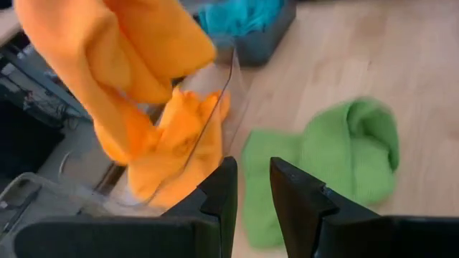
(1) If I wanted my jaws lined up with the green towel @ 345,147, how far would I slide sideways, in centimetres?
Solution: right by 10.5 cm
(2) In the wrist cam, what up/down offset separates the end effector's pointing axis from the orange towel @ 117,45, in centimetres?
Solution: up by 5.7 cm
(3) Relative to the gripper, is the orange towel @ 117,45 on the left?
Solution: yes
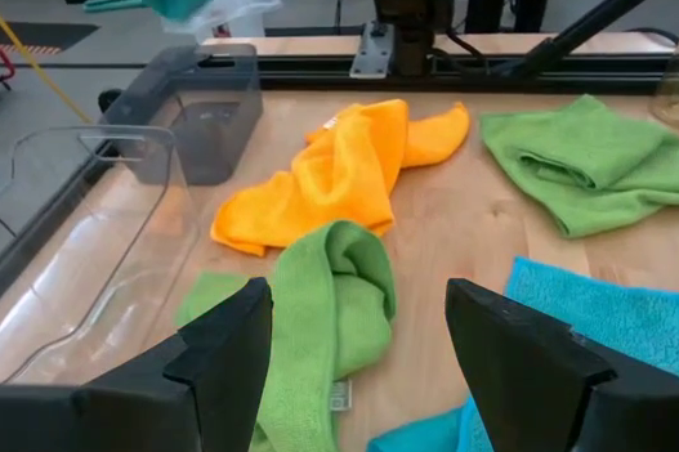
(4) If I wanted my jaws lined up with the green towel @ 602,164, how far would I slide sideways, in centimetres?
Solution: right by 25.7 cm
